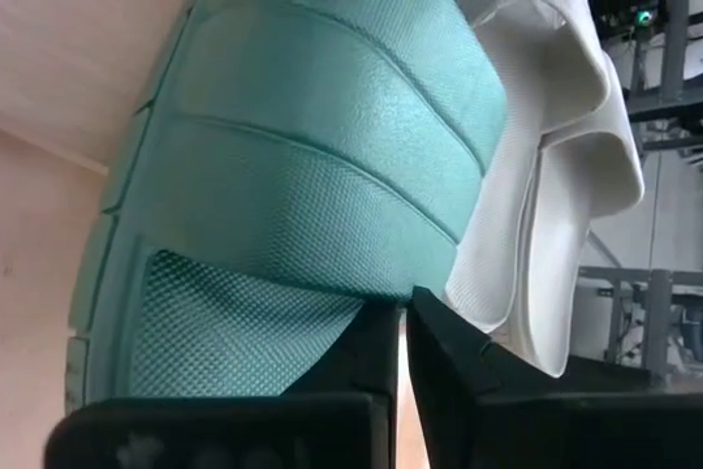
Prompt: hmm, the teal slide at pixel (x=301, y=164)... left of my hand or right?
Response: left

